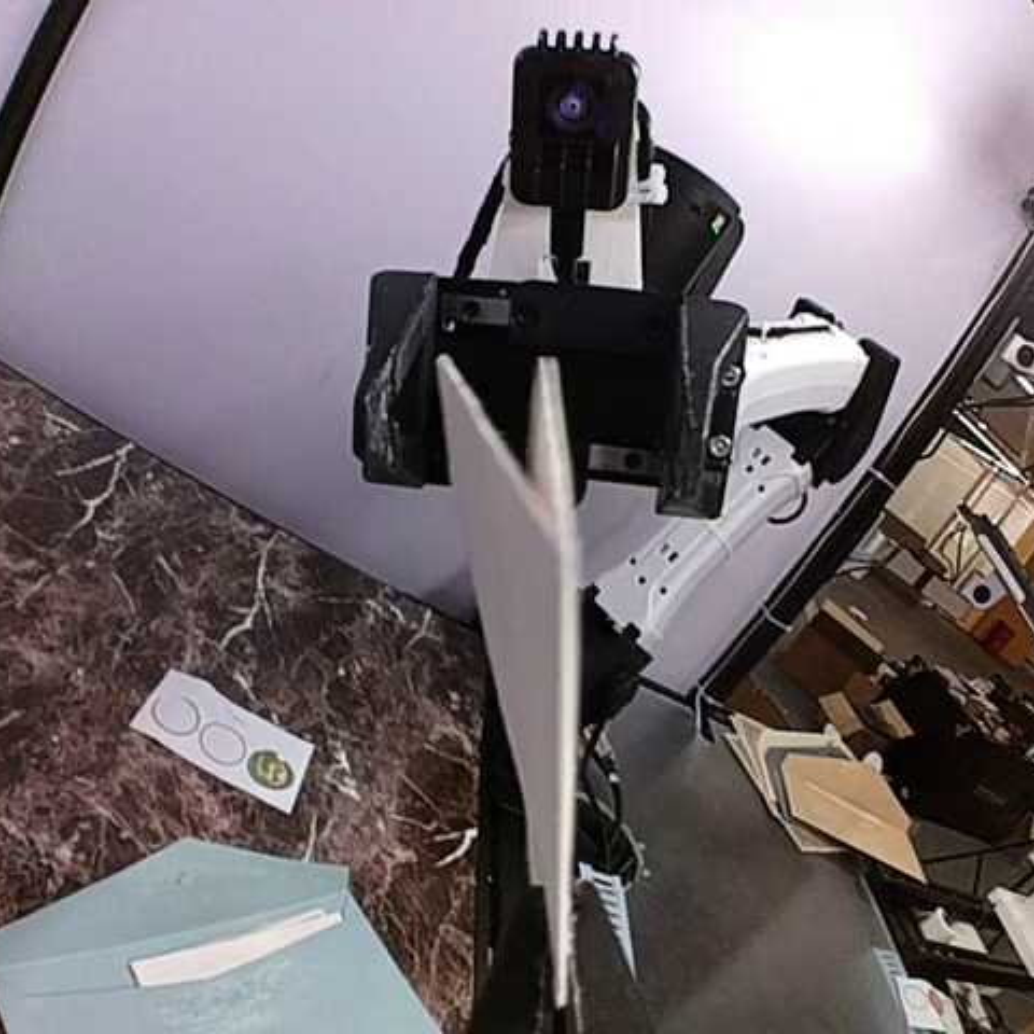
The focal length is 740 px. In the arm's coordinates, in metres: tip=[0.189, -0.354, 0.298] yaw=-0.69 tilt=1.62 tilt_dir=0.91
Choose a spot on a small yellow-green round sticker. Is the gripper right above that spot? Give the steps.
Small yellow-green round sticker: pixel (270, 770)
Where the gripper would land: below the picture
Gap right in the picture ≈ -0.037 m
Gap up in the picture ≈ 0.284 m
Picture right, in the arm's axes = (cos(yaw), sin(yaw)) = (cos(-0.69), sin(-0.69)) = (0.771, -0.637)
Picture up, in the arm's axes = (-sin(yaw), cos(yaw)) = (0.637, 0.771)
Move = gap right * picture right + gap up * picture up = -0.037 * (0.771, -0.637) + 0.284 * (0.637, 0.771) = (0.152, 0.243) m
New position = tip + move = (0.189, -0.354) + (0.152, 0.243) = (0.341, -0.111) m
Distance to move = sqrt(0.152^2 + 0.243^2) = 0.287 m
Lined up (within 0.02 m)? 0.287 >= 0.02, so no
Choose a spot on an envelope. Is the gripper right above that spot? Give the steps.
Envelope: pixel (59, 963)
Where the gripper would land: below the picture
Gap right in the picture ≈ -0.090 m
Gap up in the picture ≈ 0.087 m
Picture right, in the arm's axes = (cos(yaw), sin(yaw)) = (cos(-0.69), sin(-0.69)) = (0.771, -0.637)
Picture up, in the arm's axes = (-sin(yaw), cos(yaw)) = (0.637, 0.771)
Move = gap right * picture right + gap up * picture up = -0.090 * (0.771, -0.637) + 0.087 * (0.637, 0.771) = (-0.014, 0.124) m
New position = tip + move = (0.189, -0.354) + (-0.014, 0.124) = (0.175, -0.230) m
Distance to move = sqrt((-0.014)^2 + 0.124^2) = 0.125 m
Lined up (within 0.02 m)? 0.125 >= 0.02, so no
